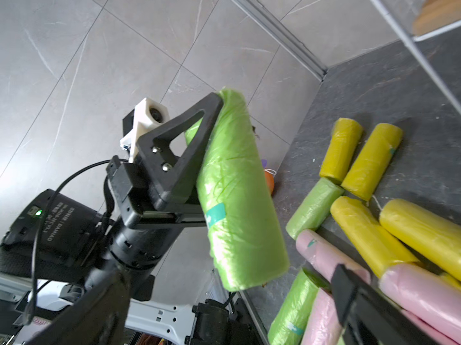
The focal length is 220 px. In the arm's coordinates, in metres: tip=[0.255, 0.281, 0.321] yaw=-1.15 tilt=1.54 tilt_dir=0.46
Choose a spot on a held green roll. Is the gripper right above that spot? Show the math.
Held green roll: at (239, 188)
Spot straight below the gripper: below the picture
Gap right in the picture ≈ 0.006 m
Gap up in the picture ≈ 0.052 m
Picture right, in the arm's axes = (cos(yaw), sin(yaw)) = (cos(-1.15), sin(-1.15)) = (0.408, -0.913)
Picture up, in the arm's axes = (-sin(yaw), cos(yaw)) = (0.913, 0.408)
Move = gap right × picture right + gap up × picture up = 0.006 × (0.408, -0.913) + 0.052 × (0.913, 0.408) = (0.050, 0.016) m
Goal = tip + move = (0.255, 0.281) + (0.050, 0.016) = (0.305, 0.297) m
Distance to move = √(0.050² + 0.016²) = 0.052 m
Lined up (within 0.02 m)? 0.052 ≥ 0.02, so no
